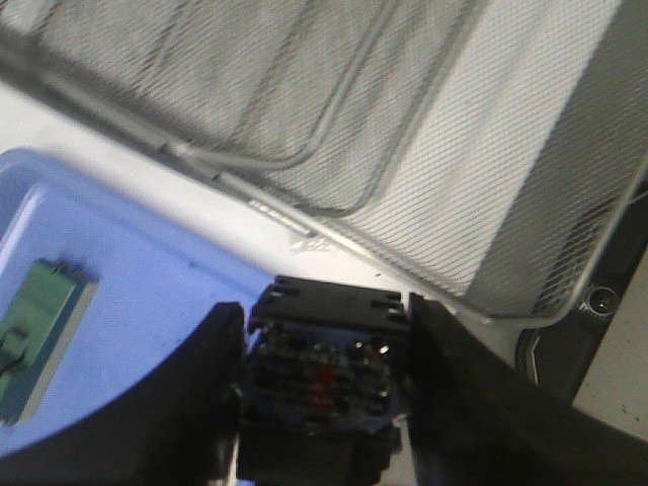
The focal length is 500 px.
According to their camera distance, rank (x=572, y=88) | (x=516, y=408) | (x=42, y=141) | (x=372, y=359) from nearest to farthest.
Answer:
(x=516, y=408), (x=372, y=359), (x=572, y=88), (x=42, y=141)

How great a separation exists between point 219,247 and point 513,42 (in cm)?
26.9

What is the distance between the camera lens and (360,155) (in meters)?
0.39

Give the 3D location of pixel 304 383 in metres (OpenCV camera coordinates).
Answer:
(-0.004, 0.033, 0.102)

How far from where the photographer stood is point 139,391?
0.257 feet

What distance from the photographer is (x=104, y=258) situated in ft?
1.35

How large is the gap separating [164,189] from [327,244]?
0.14 meters

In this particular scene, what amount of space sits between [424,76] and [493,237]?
13.3 cm

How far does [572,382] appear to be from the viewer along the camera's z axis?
90.1 cm

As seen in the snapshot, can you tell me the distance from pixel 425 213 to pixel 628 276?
0.69 m

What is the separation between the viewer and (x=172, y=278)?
399 millimetres

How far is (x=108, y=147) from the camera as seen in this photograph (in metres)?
0.43

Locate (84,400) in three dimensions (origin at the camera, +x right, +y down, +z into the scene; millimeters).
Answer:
(-191, 143, 399)

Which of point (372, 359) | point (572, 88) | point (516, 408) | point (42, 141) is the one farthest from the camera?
point (42, 141)

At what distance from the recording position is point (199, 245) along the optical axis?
37.0cm

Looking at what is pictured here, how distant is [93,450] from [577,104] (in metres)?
0.39

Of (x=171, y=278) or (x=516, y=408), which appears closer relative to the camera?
(x=516, y=408)

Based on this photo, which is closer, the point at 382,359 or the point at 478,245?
the point at 382,359

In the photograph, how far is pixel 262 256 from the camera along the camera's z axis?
393 millimetres

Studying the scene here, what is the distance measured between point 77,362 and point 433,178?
0.32 m

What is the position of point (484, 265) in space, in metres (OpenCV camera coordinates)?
(0.116, 0.033, 0.362)

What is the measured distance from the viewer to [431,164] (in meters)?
0.38

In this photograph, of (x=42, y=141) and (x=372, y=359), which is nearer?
(x=372, y=359)
